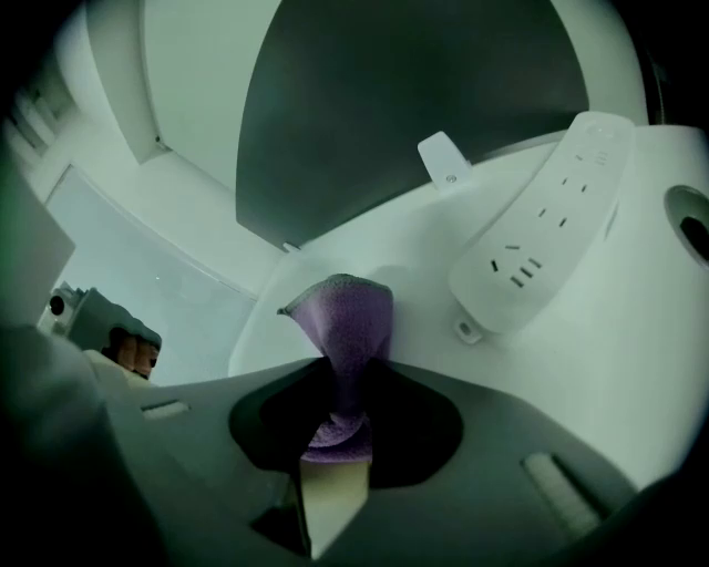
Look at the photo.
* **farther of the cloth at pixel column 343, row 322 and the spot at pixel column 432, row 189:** The spot at pixel column 432, row 189
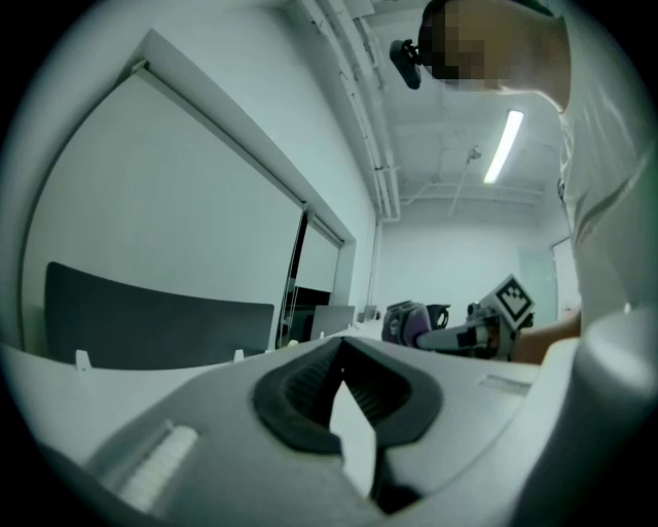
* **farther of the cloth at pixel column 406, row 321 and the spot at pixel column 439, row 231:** The spot at pixel column 439, row 231
